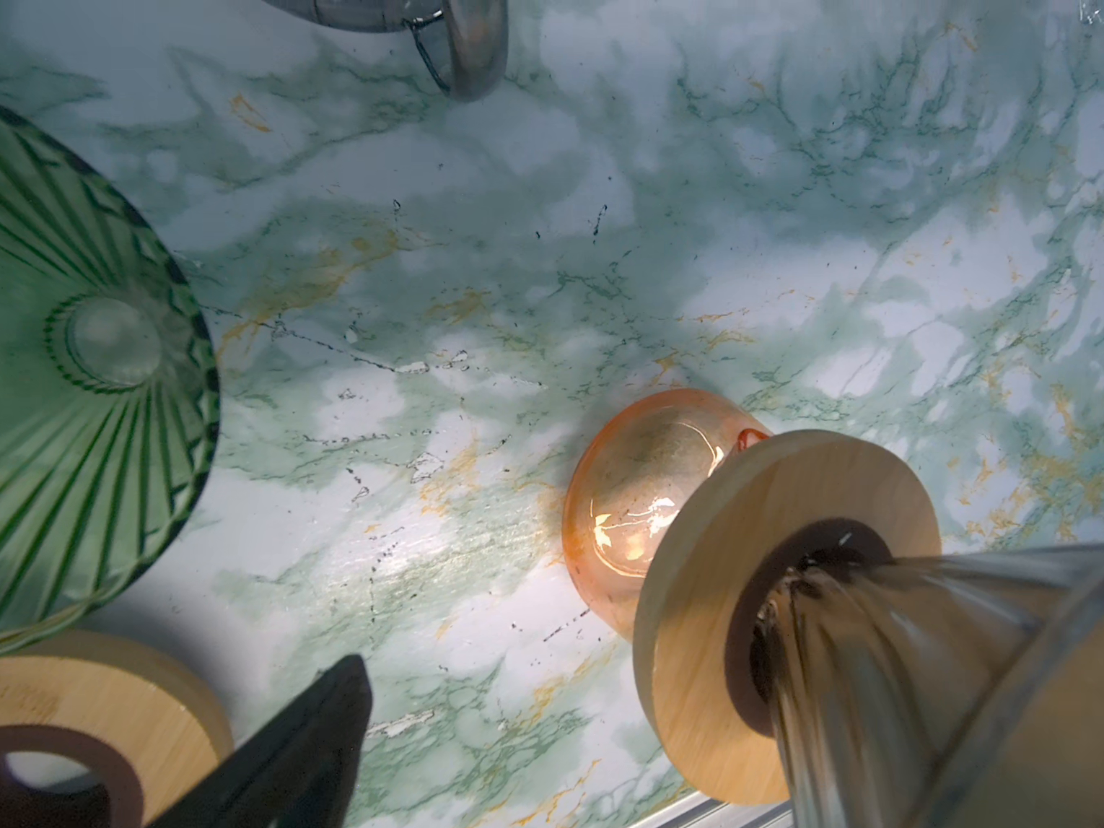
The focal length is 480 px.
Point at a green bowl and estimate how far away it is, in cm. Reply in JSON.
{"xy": [50, 371], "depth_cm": 13.9}
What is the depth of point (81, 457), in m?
0.123
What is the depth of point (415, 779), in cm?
20.7
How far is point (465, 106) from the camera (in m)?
0.171
